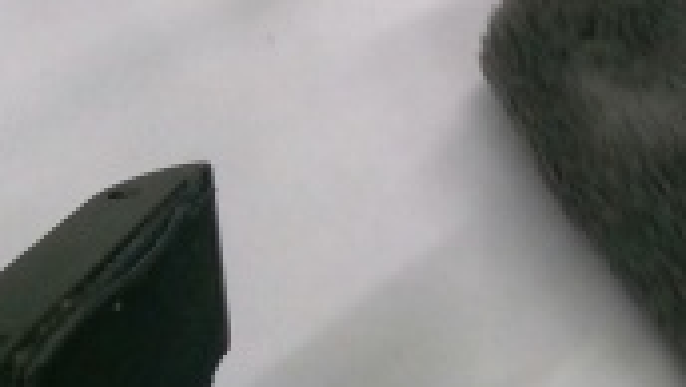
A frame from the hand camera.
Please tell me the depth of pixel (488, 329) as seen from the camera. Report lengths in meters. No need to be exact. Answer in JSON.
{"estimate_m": 0.14}
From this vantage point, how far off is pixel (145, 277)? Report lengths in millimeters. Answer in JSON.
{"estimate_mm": 82}
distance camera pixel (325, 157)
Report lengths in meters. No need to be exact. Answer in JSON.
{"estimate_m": 0.16}
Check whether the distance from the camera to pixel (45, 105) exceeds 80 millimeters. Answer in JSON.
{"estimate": true}
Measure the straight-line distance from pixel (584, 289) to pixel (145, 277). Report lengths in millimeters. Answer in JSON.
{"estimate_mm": 88}
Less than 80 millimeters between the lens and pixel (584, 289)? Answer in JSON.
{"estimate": false}
